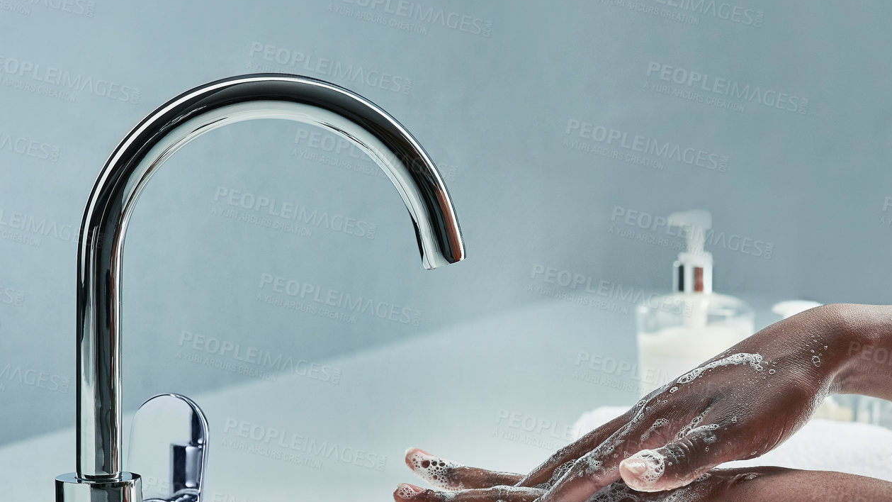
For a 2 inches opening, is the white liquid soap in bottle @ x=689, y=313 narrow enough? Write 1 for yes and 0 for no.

0

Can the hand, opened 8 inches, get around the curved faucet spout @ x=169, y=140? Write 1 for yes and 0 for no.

1

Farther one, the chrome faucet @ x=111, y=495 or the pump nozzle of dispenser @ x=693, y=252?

pump nozzle of dispenser

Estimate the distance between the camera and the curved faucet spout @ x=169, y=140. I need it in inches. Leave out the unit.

26.7

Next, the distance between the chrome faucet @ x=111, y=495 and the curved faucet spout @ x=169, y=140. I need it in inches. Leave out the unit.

6.2

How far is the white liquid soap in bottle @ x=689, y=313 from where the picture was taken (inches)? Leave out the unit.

46.6

